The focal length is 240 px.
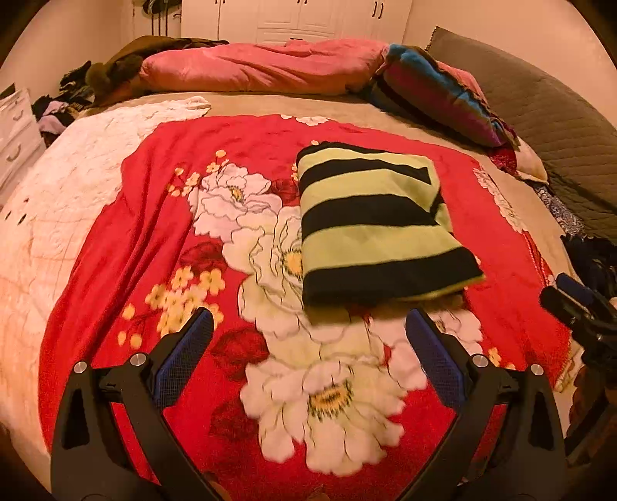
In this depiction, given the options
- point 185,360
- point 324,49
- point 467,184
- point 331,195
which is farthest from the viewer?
point 324,49

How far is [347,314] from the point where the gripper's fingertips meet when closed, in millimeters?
116

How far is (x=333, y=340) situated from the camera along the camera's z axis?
21.5 centimetres

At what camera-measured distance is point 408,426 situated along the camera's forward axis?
158 millimetres

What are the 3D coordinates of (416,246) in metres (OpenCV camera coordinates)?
(0.118, 0.000, 0.241)

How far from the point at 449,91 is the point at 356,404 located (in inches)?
32.35

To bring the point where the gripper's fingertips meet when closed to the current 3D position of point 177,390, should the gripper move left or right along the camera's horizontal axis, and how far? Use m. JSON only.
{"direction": "left", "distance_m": 0.049}

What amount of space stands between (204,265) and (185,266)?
0.023 m

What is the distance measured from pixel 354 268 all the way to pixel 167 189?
0.957 feet

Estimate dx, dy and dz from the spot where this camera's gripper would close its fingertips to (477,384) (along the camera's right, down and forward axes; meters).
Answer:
(0.054, 0.009, -0.079)

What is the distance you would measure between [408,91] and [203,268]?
0.751m

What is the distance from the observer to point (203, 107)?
0.537 metres

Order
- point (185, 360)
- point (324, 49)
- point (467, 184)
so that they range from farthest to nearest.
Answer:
1. point (324, 49)
2. point (467, 184)
3. point (185, 360)

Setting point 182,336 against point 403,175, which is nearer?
point 182,336

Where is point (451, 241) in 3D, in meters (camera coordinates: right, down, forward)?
(0.168, -0.005, 0.243)

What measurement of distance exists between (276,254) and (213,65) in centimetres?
74.9

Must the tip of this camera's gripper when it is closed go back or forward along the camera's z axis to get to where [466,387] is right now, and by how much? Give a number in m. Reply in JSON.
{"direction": "back", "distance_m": 0.076}

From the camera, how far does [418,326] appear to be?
0.310 feet

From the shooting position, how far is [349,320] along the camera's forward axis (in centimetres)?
22.9

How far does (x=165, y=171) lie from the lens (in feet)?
1.064

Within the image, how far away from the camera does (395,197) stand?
0.260 m

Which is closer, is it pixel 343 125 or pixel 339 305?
pixel 339 305

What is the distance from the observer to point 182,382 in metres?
0.072

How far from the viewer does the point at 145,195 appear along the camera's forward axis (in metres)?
0.282

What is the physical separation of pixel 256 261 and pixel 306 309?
0.261 feet

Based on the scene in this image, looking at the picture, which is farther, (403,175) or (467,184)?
(467,184)

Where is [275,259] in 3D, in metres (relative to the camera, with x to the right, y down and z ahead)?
(-0.037, 0.016, 0.268)
